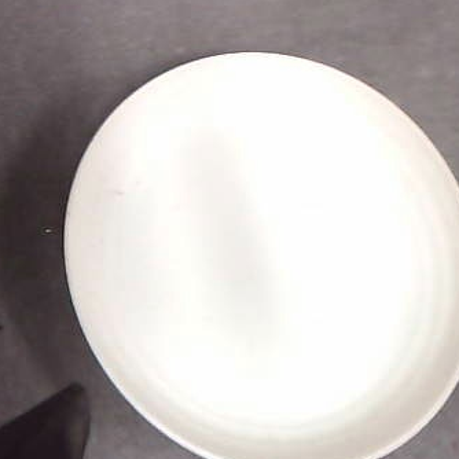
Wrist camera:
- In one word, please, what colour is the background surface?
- Grey
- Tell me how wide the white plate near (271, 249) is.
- approximately 20.2 cm
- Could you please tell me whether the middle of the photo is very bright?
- Yes, the middle of the photo is very bright.
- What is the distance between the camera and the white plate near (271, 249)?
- approximately 31.6 cm
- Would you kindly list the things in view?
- There is a round white plate, the surface beneath it, and a dark pointed shape at the lower left.
